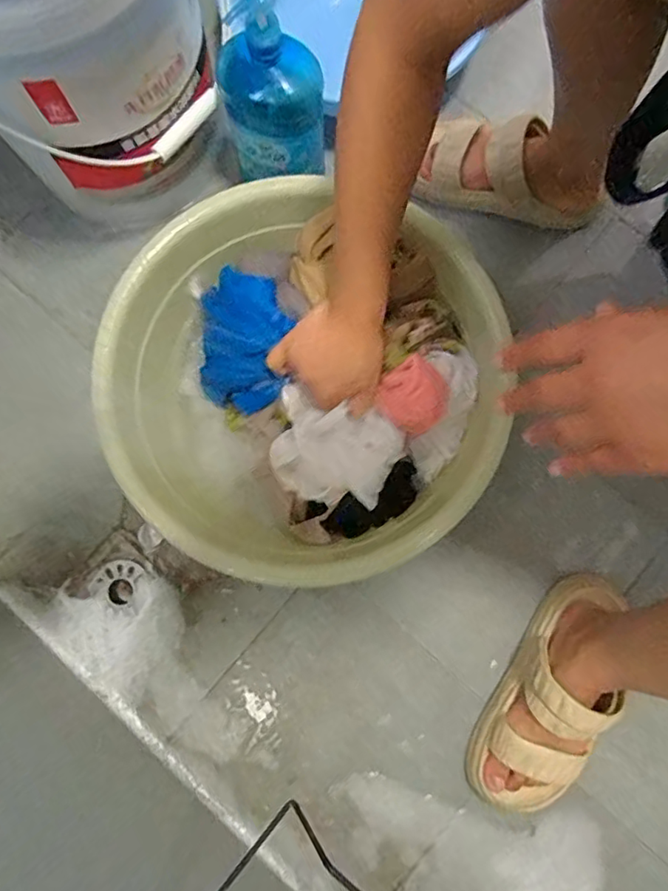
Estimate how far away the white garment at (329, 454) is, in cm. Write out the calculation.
Edge pixels: (282, 406), (405, 449)
Actual size ≈ 12.9 cm
Size in the image = sqrt((405 - 282)^2 + (449 - 406)^2) = 130 px
Focal length ≈ 560 px
Depth = focal length * actual size / size in the image = 560 * 12.9 / 130 = 55.6 cm
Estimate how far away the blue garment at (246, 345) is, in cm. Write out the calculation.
Edge pixels: (248, 273), (248, 416)
Actual size ≈ 15.3 cm
Size in the image = 416 - 273 = 143 px
Depth = focal length * actual size / size in the image = 560 * 15.3 / 143 = 59.9 cm
